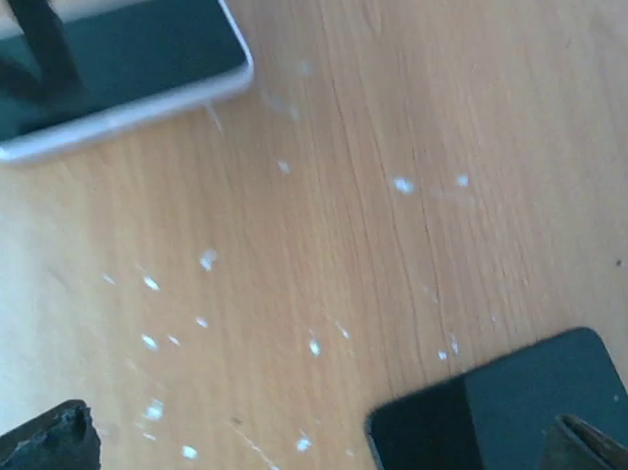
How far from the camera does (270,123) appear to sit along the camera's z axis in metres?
0.311

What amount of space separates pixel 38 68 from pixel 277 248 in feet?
0.510

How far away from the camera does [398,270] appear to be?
0.299 m

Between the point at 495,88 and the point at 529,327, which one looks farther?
the point at 495,88

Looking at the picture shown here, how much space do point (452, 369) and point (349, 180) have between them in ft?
0.394

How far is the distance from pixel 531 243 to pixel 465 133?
78mm

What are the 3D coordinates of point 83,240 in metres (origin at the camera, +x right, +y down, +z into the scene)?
(-0.119, 0.003, 0.274)

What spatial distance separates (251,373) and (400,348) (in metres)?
0.081

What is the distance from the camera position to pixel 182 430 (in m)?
0.256

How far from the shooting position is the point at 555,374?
0.953 feet

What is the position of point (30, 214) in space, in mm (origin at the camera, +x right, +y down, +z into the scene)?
(-146, -10, 273)

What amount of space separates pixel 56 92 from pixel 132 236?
4.89 inches

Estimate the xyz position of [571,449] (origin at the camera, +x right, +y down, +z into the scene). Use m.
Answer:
(0.041, 0.034, 0.083)

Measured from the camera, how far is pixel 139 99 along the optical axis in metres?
0.288

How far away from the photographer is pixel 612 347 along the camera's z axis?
30.8 cm

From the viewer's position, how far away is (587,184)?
1.106 feet

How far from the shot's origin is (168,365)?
0.865ft

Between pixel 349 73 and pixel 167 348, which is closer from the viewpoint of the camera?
pixel 167 348

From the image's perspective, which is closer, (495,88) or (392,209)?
(392,209)

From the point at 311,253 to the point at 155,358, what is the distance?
3.84 inches

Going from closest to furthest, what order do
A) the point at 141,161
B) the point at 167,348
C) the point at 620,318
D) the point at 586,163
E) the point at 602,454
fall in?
the point at 602,454, the point at 167,348, the point at 141,161, the point at 620,318, the point at 586,163

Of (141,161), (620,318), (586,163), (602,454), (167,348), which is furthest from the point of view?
(586,163)

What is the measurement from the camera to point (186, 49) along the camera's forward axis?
0.302 m
